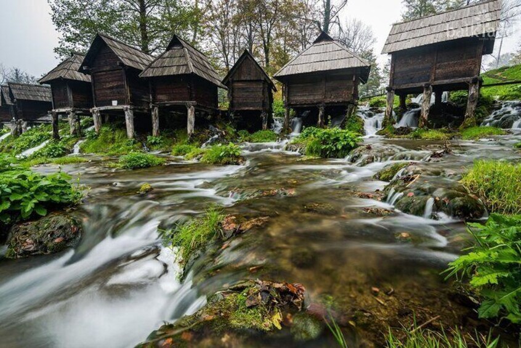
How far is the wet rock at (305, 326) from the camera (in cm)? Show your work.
Endpoints: (291, 326), (323, 326)
Actual size ~ 20.6 cm
Size in pixels = 323 - 291 = 32 px
Focal length ~ 250 px
Depth = focal length * actual size / size in pixels = 250 * 20.6 / 32 = 160.9 cm
